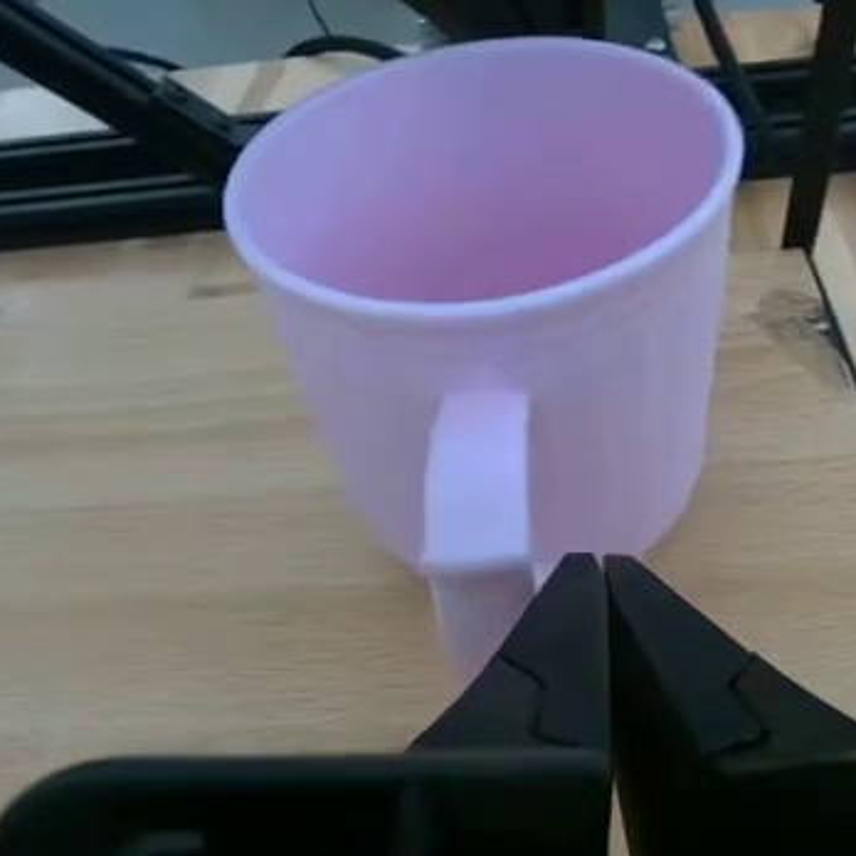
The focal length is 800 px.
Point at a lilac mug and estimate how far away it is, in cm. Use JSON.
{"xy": [479, 201], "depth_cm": 17.7}
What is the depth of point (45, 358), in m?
0.260
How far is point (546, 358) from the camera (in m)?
0.122
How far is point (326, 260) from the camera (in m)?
0.163
